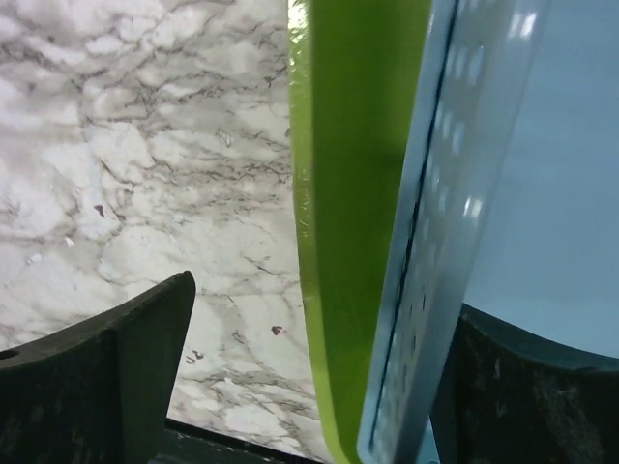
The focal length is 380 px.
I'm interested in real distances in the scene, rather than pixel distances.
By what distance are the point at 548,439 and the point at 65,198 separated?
30.6 centimetres

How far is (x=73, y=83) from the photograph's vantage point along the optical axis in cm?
22.9

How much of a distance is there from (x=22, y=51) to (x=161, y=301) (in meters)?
0.214

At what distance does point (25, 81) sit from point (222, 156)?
0.445 feet

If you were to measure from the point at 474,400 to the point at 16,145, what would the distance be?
313 mm

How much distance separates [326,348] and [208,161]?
0.439ft

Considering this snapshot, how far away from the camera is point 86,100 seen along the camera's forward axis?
0.232 meters

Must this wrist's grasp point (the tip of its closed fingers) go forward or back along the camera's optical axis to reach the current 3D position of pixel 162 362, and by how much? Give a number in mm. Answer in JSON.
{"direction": "back", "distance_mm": 31}

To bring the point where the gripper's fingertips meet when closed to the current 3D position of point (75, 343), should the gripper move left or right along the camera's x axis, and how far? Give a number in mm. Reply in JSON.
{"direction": "left", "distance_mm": 46}

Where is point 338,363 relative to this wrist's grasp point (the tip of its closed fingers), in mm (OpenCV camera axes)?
(18, 42, 31)

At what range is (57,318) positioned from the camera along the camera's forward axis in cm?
33.0

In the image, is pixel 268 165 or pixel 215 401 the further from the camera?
pixel 215 401

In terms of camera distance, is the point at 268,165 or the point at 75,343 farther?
the point at 268,165

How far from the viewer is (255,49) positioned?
19.9 cm

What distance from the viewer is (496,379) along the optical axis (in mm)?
74

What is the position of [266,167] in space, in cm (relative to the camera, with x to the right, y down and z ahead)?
(-2.7, -4.0, 22.6)

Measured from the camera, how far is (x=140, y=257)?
278mm

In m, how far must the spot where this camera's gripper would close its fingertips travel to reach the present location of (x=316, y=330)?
0.030

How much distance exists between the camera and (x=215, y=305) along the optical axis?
28.3cm

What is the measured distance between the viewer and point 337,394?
0.186 m

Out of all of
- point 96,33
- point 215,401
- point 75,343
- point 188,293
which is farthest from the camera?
point 215,401

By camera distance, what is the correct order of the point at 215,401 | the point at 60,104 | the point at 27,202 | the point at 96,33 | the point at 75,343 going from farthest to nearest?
the point at 215,401
the point at 27,202
the point at 60,104
the point at 96,33
the point at 75,343

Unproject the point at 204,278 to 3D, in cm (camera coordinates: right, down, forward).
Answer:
(-7.8, 3.2, 27.3)

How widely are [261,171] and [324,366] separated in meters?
0.118

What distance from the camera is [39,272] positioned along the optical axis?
1.012ft

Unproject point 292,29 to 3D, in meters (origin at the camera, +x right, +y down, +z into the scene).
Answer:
(-0.006, -0.061, 0.112)

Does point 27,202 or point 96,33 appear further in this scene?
point 27,202
